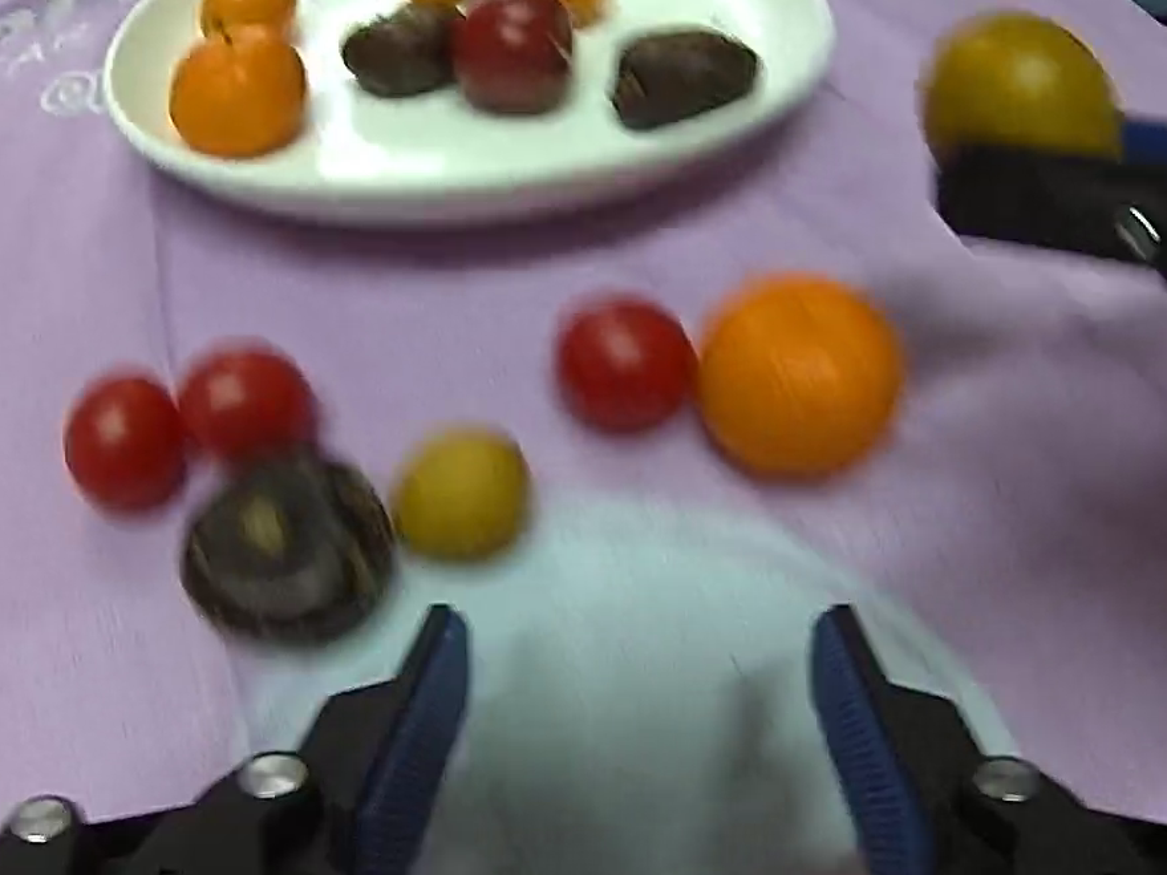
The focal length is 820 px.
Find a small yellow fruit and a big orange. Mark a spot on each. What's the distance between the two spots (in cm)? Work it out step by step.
Small yellow fruit: pixel (461, 494), depth ~ 14.8 cm
Big orange: pixel (801, 375), depth ~ 15.2 cm
Difference in the image plane ~ 6.7 cm
Depth difference = 15.2 - 14.8 = 0.4 cm
Straight-line distance = sqrt(difference in the image plane**2 + depth difference**2) = sqrt(6.7**2 + 0.4**2) = 6.7 cm
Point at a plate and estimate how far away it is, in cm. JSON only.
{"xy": [369, 154], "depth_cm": 22.8}
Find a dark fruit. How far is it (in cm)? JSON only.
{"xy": [287, 550], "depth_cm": 13.9}
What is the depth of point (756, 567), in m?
0.166
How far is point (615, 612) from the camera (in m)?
0.158
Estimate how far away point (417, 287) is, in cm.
20.4
